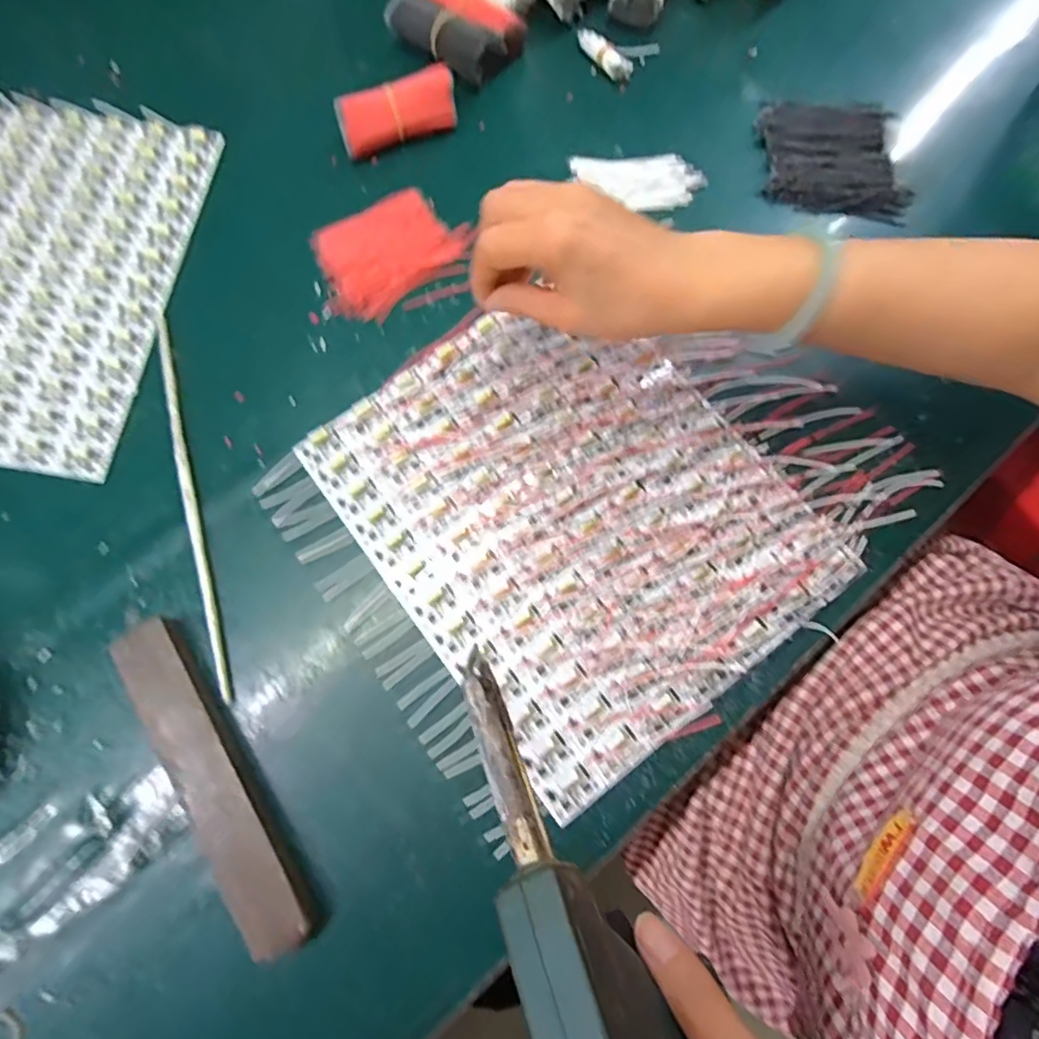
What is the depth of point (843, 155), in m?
0.421
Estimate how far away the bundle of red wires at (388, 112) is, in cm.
43.8
